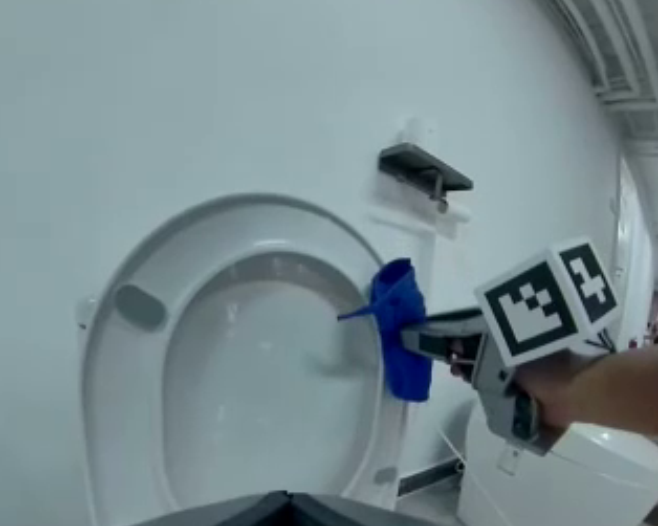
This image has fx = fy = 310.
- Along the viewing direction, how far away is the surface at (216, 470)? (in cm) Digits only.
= 23.1
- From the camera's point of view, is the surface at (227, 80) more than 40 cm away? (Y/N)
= Y
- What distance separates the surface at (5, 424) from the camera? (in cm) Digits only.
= 35.9
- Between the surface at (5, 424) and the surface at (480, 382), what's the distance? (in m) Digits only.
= 0.768
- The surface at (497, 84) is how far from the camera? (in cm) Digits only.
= 113.8
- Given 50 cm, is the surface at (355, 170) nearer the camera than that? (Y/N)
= N
